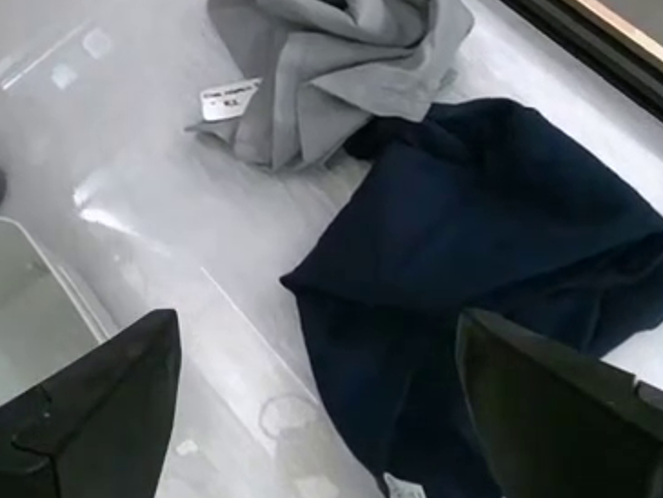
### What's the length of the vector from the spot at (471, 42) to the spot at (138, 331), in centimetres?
The spot at (471, 42) and the spot at (138, 331) are 37.5 centimeters apart.

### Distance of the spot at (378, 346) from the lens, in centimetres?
The camera is separated from the spot at (378, 346) by 33.7 centimeters.

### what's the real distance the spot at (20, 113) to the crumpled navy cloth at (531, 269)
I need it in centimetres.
distance from the spot at (20, 113) to the crumpled navy cloth at (531, 269) is roughly 36.3 centimeters

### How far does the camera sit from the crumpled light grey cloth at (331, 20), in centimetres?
The estimated depth of the crumpled light grey cloth at (331, 20) from the camera is 34.1 centimeters.

